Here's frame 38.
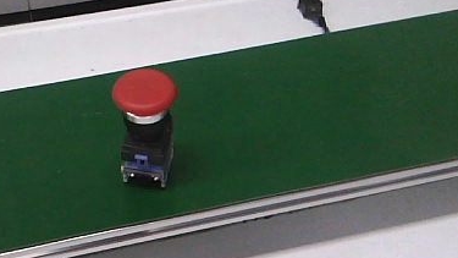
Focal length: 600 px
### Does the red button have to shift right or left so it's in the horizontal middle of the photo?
right

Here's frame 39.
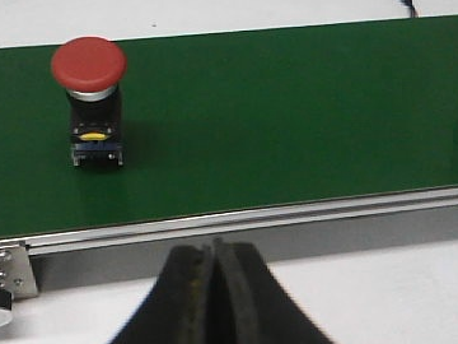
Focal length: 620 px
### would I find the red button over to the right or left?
left

